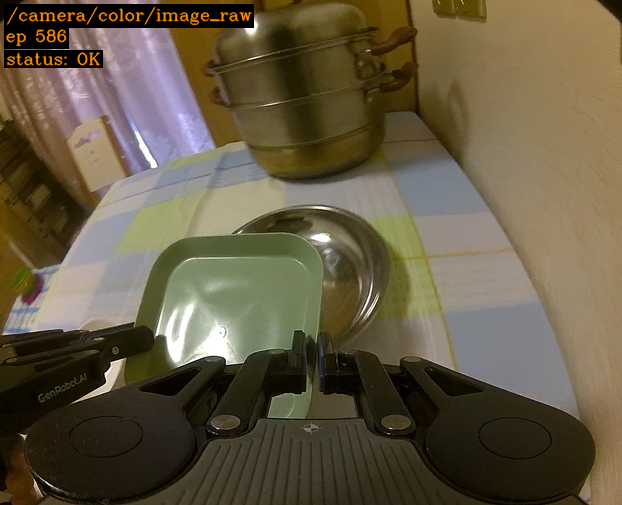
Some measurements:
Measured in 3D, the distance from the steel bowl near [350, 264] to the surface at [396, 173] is 0.217 m.
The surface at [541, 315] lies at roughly 0.232 m from the camera.
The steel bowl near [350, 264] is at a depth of 0.309 m.
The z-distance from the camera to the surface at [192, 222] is 0.473 m.
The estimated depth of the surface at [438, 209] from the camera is 0.363 m.
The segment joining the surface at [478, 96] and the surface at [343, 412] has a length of 0.429 m.
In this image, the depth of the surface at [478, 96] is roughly 0.305 m.
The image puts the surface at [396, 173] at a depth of 0.435 m.
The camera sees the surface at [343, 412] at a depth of 0.223 m.
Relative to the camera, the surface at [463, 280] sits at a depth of 0.287 m.
